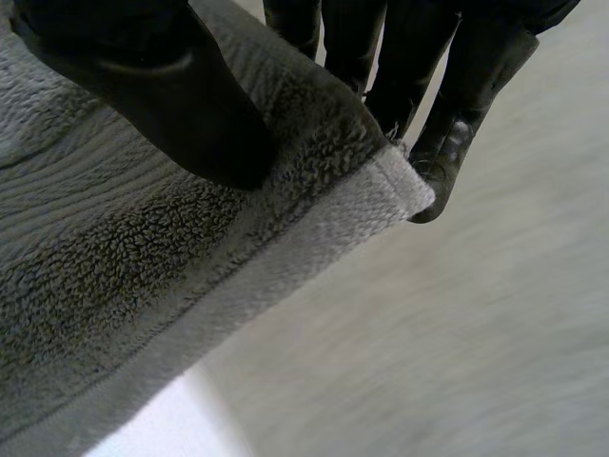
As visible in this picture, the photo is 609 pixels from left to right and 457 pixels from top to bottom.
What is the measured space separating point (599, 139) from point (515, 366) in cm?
33.4

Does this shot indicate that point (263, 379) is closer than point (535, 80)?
No

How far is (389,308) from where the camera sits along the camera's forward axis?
562mm

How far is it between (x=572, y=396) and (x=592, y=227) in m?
0.249

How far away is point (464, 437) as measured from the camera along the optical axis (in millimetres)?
566

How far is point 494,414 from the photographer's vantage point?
55.8 cm

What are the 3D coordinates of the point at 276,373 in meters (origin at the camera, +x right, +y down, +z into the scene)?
(-0.039, 0.235, 0.593)

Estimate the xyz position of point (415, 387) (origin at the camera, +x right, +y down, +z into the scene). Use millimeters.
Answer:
(174, 246, 568)

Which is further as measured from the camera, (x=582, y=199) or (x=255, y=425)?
(x=255, y=425)

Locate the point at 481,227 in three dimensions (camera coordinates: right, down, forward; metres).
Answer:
(0.257, 0.002, 0.530)

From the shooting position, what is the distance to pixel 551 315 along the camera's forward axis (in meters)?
0.532

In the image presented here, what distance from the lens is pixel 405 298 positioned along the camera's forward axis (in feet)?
1.828

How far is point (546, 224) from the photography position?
51.5 cm

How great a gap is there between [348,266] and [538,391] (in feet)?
1.095

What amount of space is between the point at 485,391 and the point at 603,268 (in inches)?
9.50

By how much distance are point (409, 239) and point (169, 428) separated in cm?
42.1

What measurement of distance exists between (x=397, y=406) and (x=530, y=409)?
194 millimetres

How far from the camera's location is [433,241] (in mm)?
543

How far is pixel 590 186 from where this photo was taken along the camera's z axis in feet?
1.629

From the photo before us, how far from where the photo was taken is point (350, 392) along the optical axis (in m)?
0.581
